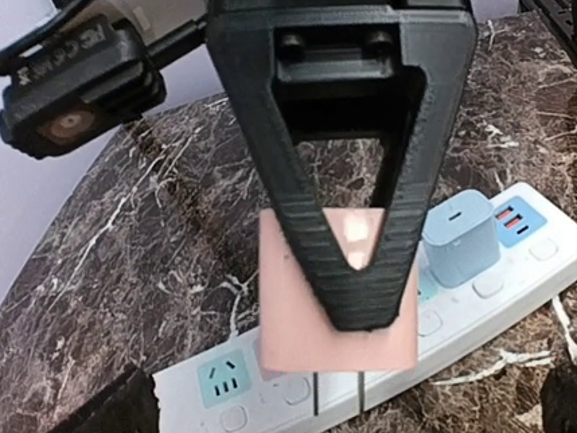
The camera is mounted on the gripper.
After rotating the picture a whole turn, is the white power strip at column 232, row 414 on the right or left of the light blue plug at column 459, row 233? Format: JSON
Answer:
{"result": "left"}
Turned a quarter turn clockwise, would the white power strip at column 232, row 414 sit above the light blue plug at column 459, row 233 in the picture? Format: JSON
Answer:
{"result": "yes"}
